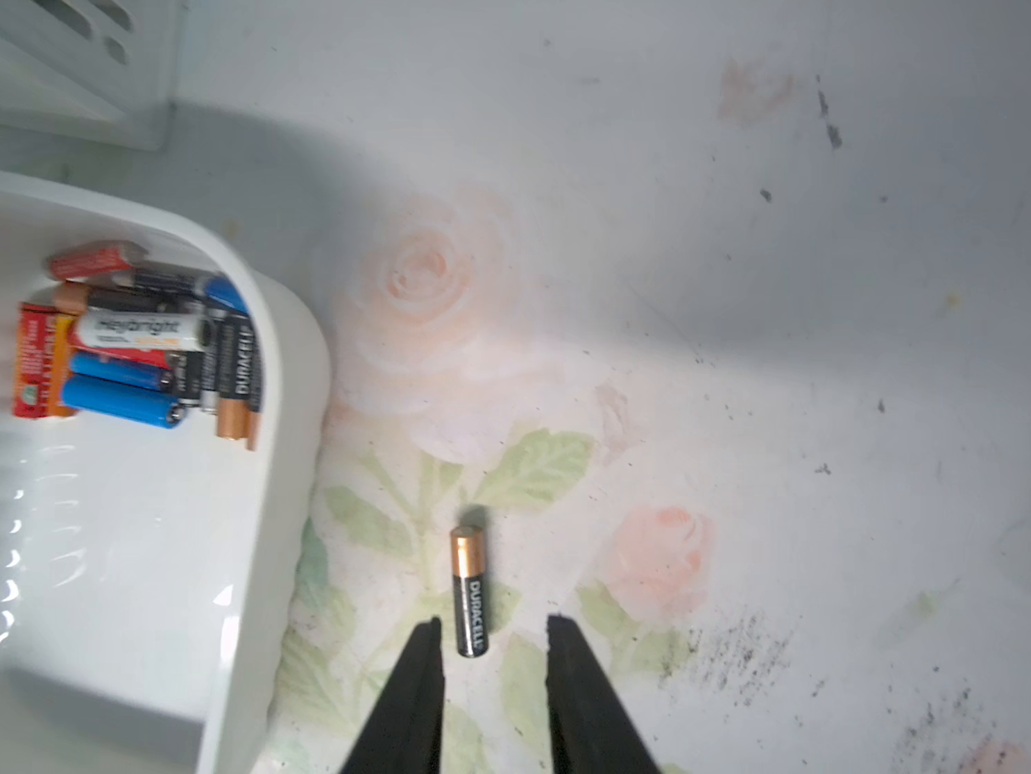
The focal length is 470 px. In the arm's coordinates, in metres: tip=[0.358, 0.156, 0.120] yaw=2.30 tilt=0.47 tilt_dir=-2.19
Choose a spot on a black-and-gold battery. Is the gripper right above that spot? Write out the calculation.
Black-and-gold battery: pixel (465, 538)
Spot straight below the gripper: (509, 491)
Gap right in the picture: about -0.018 m
Gap up in the picture: about -0.015 m
Picture right, in the arm's axes = (cos(yaw), sin(yaw)) = (cos(2.30), sin(2.30)) = (-0.666, 0.746)
Picture up, in the arm's axes = (-sin(yaw), cos(yaw)) = (-0.746, -0.666)
Move = gap right * picture right + gap up * picture up = -0.018 * (-0.666, 0.746) + (-0.015) * (-0.746, -0.666) = (0.023, -0.003) m
Target = tip + move = (0.358, 0.156) + (0.023, -0.003) = (0.381, 0.153) m
Length of the move = sqrt(0.023^2 + (-0.003)^2) = 0.023 m
Lined up (within 0.02 m)? 0.023 >= 0.02, so no
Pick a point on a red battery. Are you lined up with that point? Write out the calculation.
Red battery: pixel (35, 315)
Spot straight below the gripper: (509, 491)
Gap right in the picture: about -0.208 m
Gap up in the picture: about 0.070 m
Picture right, in the arm's axes = (cos(yaw), sin(yaw)) = (cos(2.30), sin(2.30)) = (-0.666, 0.746)
Picture up, in the arm's axes = (-sin(yaw), cos(yaw)) = (-0.746, -0.666)
Move = gap right * picture right + gap up * picture up = -0.208 * (-0.666, 0.746) + 0.070 * (-0.746, -0.666) = (0.086, -0.202) m
Target = tip + move = (0.358, 0.156) + (0.086, -0.202) = (0.444, -0.046) m
Length of the move = sqrt(0.086^2 + (-0.202)^2) = 0.220 m
Lined up (within 0.02 m)? 0.220 >= 0.02, so no
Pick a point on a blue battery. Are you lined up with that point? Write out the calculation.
Blue battery: pixel (90, 393)
Spot straight below the gripper: (509, 491)
Gap right in the picture: about -0.181 m
Gap up in the picture: about 0.039 m
Picture right, in the arm's axes = (cos(yaw), sin(yaw)) = (cos(2.30), sin(2.30)) = (-0.666, 0.746)
Picture up, in the arm's axes = (-sin(yaw), cos(yaw)) = (-0.746, -0.666)
Move = gap right * picture right + gap up * picture up = -0.181 * (-0.666, 0.746) + 0.039 * (-0.746, -0.666) = (0.091, -0.161) m
Target = tip + move = (0.358, 0.156) + (0.091, -0.161) = (0.449, -0.005) m
Length of the move = sqrt(0.091^2 + (-0.161)^2) = 0.185 m
Lined up (within 0.02 m)? 0.185 >= 0.02, so no
